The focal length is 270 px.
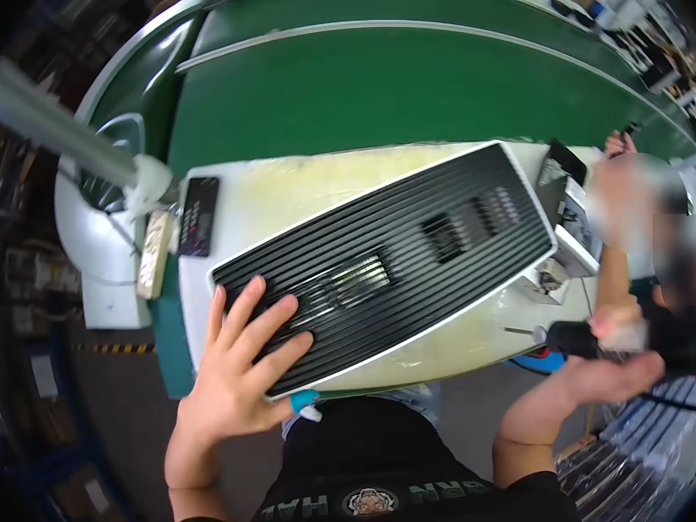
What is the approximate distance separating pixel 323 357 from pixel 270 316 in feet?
0.199

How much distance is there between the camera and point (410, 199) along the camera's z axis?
23.6 centimetres

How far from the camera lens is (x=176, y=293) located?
441 mm

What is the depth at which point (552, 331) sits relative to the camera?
0.197 meters

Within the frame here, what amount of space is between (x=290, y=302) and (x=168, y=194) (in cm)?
42.2

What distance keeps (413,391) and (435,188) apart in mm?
420

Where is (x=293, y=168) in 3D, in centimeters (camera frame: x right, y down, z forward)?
(-9.8, -16.3, 45.0)

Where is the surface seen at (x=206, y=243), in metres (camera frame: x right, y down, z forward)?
(-0.260, -0.030, 0.441)

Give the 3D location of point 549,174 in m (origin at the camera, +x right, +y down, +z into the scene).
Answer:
(0.429, -0.185, 0.432)

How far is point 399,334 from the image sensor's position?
8.97 inches

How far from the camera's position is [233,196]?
1.462ft

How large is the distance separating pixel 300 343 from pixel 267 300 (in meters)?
0.054

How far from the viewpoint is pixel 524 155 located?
0.419 meters

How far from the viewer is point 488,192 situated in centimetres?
24.0

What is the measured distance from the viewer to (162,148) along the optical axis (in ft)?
1.573

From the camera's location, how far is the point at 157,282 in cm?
42.5
